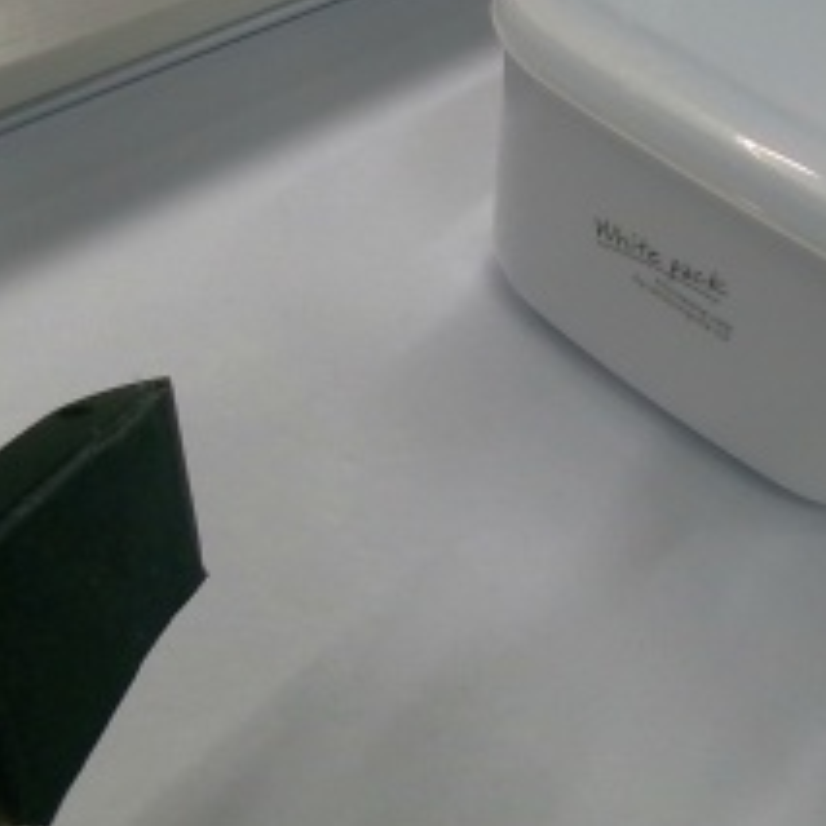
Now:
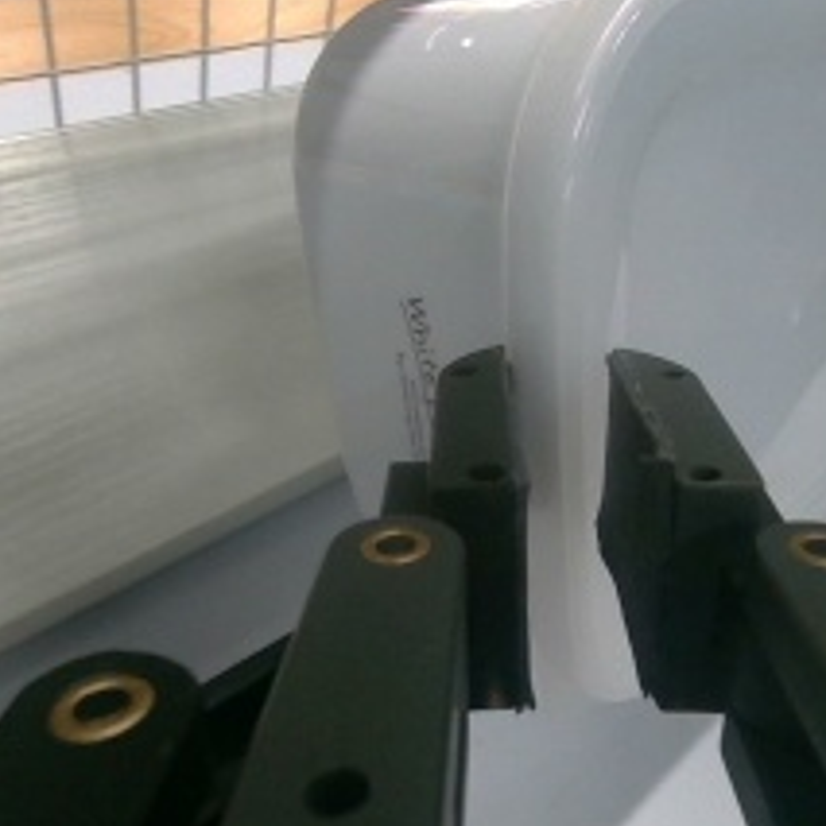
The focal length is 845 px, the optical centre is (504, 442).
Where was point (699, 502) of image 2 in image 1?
on the gripper
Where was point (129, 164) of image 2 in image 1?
out of view
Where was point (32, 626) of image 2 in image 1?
out of view
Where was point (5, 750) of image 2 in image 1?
on the gripper
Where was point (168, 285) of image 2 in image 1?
out of view
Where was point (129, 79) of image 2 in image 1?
out of view
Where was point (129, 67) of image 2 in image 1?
out of view
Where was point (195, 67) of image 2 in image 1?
out of view
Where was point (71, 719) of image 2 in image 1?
on the gripper
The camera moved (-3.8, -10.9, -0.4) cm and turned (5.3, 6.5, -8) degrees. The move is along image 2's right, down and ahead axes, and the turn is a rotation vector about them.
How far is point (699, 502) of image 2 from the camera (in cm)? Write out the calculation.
Match in image 1: it moves with the camera, so can't triangulate
Depth ≈ 7.8 cm
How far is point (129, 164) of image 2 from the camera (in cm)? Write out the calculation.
Match in image 1: out of view, so can't triangulate
Depth ≈ 26.9 cm
